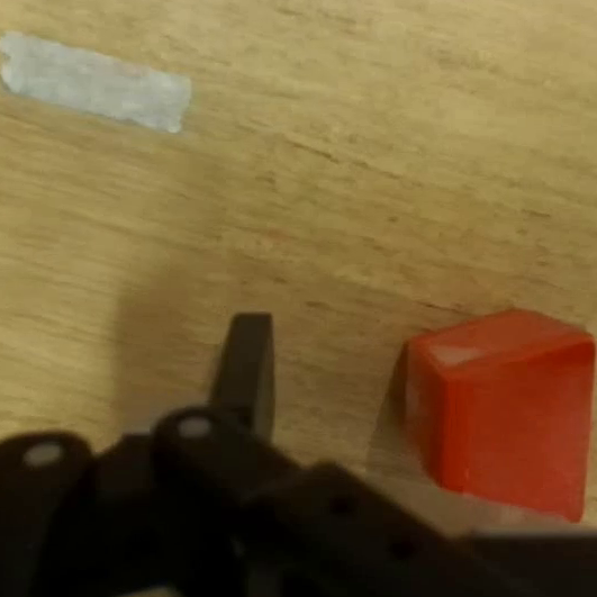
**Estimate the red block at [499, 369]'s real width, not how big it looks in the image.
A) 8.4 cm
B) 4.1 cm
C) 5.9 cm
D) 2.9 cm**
B)

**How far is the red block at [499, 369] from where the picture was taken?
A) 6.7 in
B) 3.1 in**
A)

